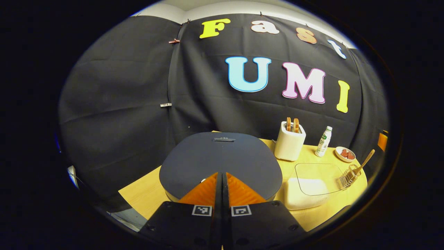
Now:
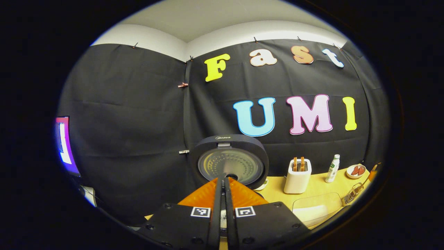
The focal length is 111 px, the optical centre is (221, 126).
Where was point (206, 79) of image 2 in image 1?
[201, 36]
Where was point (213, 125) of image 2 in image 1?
[201, 77]
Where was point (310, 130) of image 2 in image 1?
[303, 97]
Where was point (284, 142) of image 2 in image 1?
[275, 103]
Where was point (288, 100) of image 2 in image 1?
[285, 64]
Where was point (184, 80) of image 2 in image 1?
[176, 37]
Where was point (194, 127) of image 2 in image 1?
[179, 81]
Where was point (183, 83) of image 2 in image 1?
[175, 39]
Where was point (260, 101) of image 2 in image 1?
[255, 59]
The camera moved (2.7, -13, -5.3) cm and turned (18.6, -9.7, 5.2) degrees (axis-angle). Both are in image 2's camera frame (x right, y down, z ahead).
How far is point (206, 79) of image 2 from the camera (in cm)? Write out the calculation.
In image 1: (201, 36)
Lens distortion: too large to triangulate
Depth by eye ~ 99.1 cm
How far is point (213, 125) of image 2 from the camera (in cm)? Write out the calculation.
In image 1: (201, 77)
Lens distortion: too large to triangulate
Depth by eye ~ 92.5 cm
